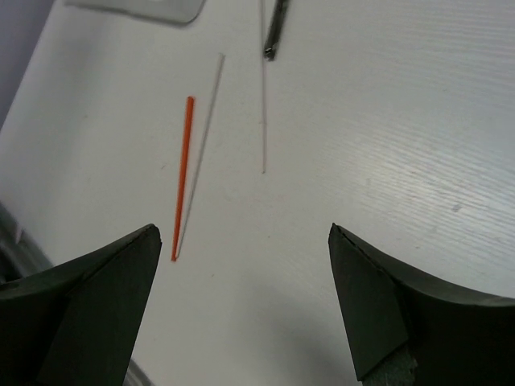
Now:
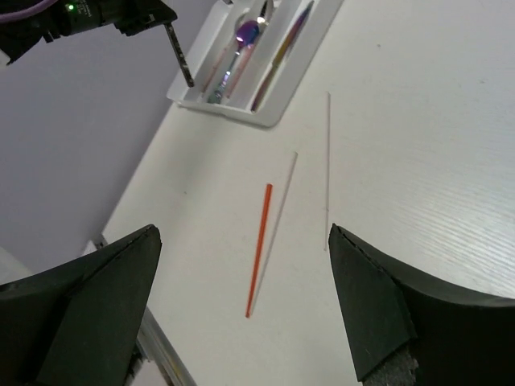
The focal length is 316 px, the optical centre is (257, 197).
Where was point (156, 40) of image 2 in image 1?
out of view
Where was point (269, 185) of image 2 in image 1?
[190, 98]
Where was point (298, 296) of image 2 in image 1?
[234, 229]
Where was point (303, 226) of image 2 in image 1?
[236, 145]
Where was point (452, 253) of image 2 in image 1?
[414, 164]
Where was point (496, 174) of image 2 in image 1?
[468, 65]
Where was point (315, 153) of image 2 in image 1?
[247, 54]
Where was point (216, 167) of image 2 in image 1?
[122, 80]
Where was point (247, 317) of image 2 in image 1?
[173, 261]
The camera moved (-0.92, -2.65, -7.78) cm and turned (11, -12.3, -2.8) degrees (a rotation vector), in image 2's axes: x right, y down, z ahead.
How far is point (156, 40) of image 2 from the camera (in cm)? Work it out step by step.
Same point in image 1: out of view, so can't triangulate
Depth by eye ≈ 75.6 cm
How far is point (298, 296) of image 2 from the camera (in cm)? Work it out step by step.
Same point in image 1: (234, 229)
Lens distortion: small
Corrected for the turn = (234, 229) rotated by (-11, 12.3, 2.8) degrees = (300, 293)
Parallax in y = 293 − 296 = -3 px, too small to triangulate
Depth by eye ≈ 37.6 cm
